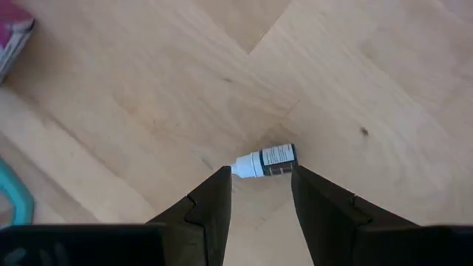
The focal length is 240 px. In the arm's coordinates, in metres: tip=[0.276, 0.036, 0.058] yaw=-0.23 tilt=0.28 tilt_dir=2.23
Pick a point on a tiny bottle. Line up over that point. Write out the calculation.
Tiny bottle: at (264, 160)
Spot straight below the gripper: (270, 150)
Gap right in the image ≈ -0.003 m
Gap up in the image ≈ -0.006 m
Image right, in the arm's axes = (cos(yaw), sin(yaw)) = (cos(-0.23), sin(-0.23)) = (0.974, -0.228)
Image up, in the arm's axes = (-sin(yaw), cos(yaw)) = (0.228, 0.974)
Move = gap right × image right + gap up × image up = -0.003 × (0.974, -0.228) + (-0.006) × (0.228, 0.974) = (-0.004, -0.005) m
New position = tip + move = (0.276, 0.036) + (-0.004, -0.005) = (0.272, 0.031) m
Distance to move = √((-0.004)² + (-0.005)²) = 0.006 m
Lined up to begin with (within 0.02 m)? 0.006 < 0.02, so yes
